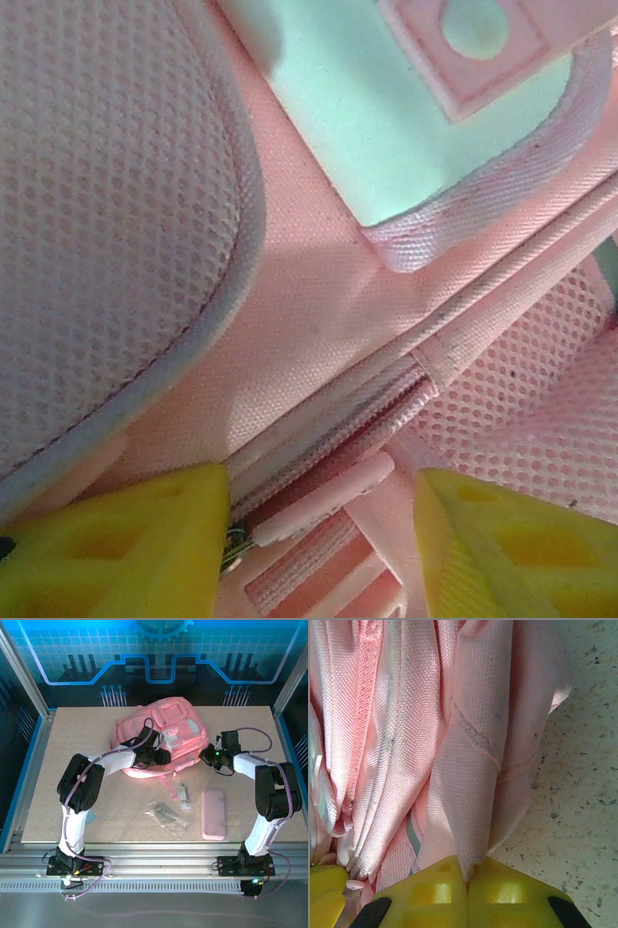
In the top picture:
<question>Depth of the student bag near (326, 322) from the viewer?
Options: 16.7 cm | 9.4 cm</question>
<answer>9.4 cm</answer>
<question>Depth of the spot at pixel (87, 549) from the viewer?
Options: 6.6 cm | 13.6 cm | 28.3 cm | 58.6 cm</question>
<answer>6.6 cm</answer>
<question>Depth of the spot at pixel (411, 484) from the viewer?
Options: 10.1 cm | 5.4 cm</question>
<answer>10.1 cm</answer>
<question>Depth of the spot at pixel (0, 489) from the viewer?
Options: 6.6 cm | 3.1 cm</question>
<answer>6.6 cm</answer>
